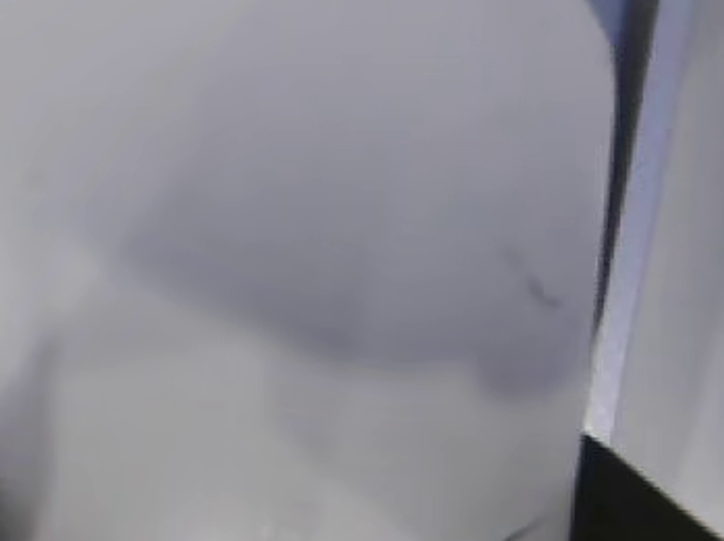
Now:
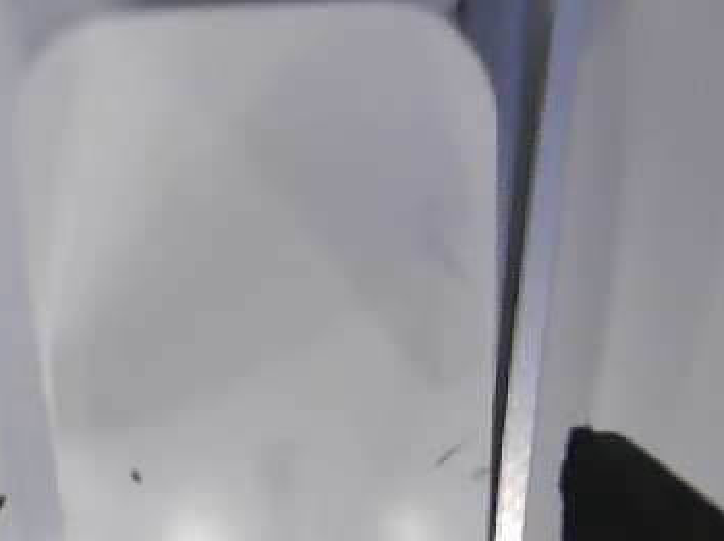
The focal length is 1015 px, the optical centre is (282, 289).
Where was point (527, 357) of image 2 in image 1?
[602, 403]
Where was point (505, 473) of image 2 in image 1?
out of view
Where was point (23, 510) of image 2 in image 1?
hidden
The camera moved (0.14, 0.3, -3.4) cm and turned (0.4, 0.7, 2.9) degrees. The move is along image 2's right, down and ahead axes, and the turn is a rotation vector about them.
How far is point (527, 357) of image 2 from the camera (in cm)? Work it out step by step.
Same point in image 1: (602, 403)
Lens distortion: small
With the camera's turn undone = (602, 403) rotated by (-0.4, -0.7, -2.9) degrees = (594, 394)
Parallax in x = 594 - 527 = 67 px
Pixels from centre = 594 - 282 = 312 px
Depth = (focal length * move right - pixels from centre * move ahead) / parallax = (1015 * 0.14 - 312 * (-3.4)) / 67 = (142.1 - (-1060.8)) / 67 = 1202.9 / 67 = 18.0 cm
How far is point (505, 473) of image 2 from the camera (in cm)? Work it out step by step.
Same point in image 1: out of view, so can't triangulate
Depth ≈ 19.3 cm
